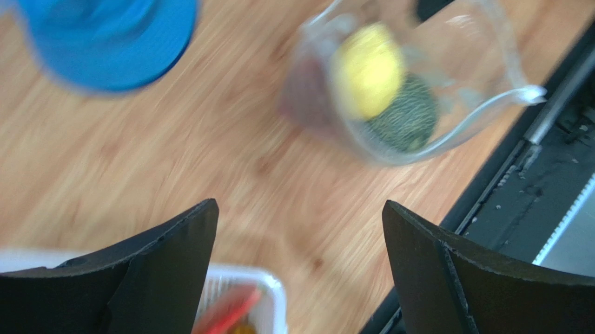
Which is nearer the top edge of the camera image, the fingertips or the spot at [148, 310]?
the fingertips
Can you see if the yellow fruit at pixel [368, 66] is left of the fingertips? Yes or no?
no
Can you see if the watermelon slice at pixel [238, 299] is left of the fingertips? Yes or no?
yes
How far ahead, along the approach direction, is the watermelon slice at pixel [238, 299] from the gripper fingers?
5 centimeters
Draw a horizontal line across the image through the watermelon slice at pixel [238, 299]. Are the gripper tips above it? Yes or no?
yes
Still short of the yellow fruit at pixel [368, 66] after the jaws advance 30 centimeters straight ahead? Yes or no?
no
